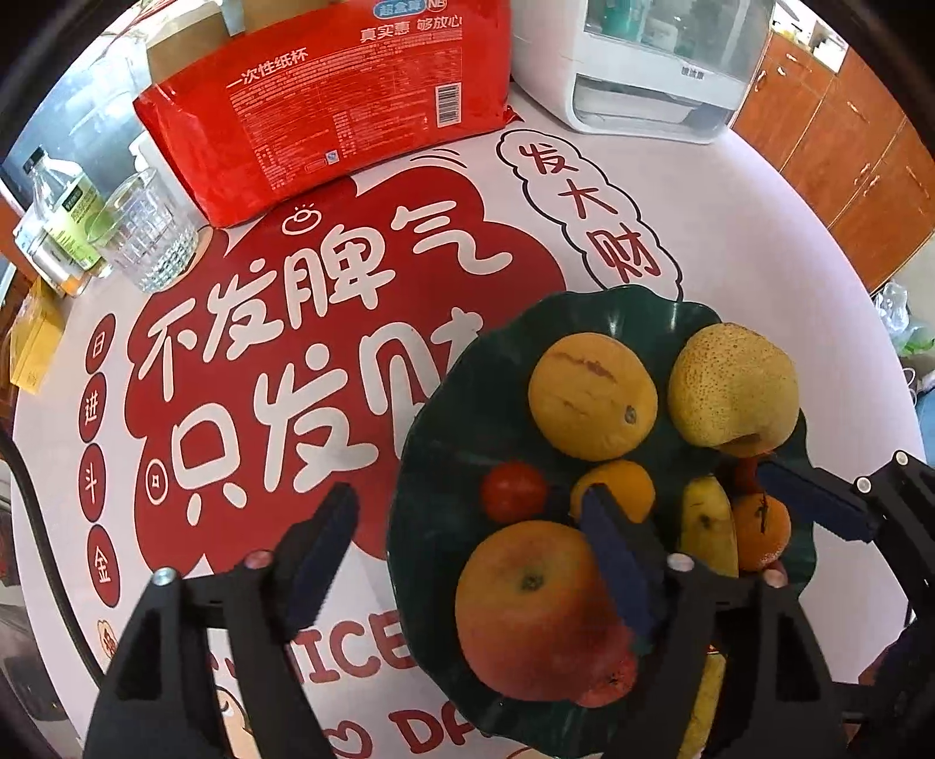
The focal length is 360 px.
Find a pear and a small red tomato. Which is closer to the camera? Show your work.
Pear: pixel (734, 389), depth ~ 11.4 cm
Small red tomato: pixel (515, 491), depth ~ 13.8 cm
Compare the depths: 11.4 < 13.8
Answer: pear
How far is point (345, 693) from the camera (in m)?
0.127
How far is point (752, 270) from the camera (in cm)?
21.5
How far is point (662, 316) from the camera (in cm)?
16.8
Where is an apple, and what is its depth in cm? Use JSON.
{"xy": [538, 608], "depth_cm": 9.2}
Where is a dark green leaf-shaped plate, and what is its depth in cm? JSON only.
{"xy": [468, 409], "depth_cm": 15.4}
